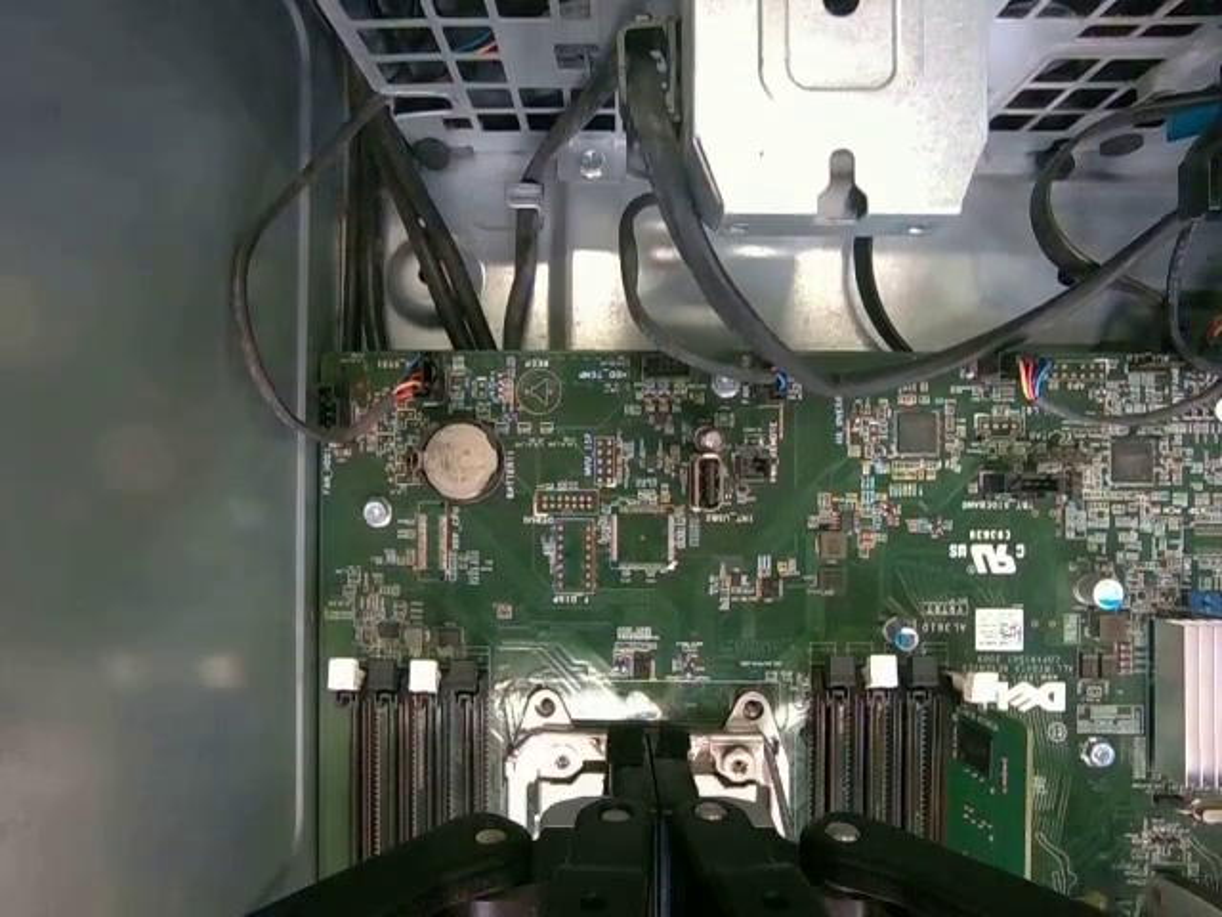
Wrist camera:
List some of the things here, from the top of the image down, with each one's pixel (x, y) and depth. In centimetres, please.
black cable: [602, 85]; 17.9 cm
black cable: [663, 157]; 13.5 cm
black cable: [413, 201]; 21.3 cm
black cable: [863, 247]; 20.7 cm
black cable: [375, 249]; 22.2 cm
black cable: [1064, 255]; 19.0 cm
black cable: [350, 255]; 22.1 cm
black cable: [445, 304]; 21.6 cm
black cable: [1211, 394]; 19.7 cm
green motherboard: [938, 608]; 20.3 cm
blue silver capacitor: [900, 633]; 19.5 cm
silver heat sink: [1186, 654]; 19.0 cm
black memory slot: [841, 705]; 20.0 cm
black memory slot: [881, 726]; 20.0 cm
black memory slot: [925, 730]; 19.9 cm
black memory slot: [424, 786]; 20.3 cm

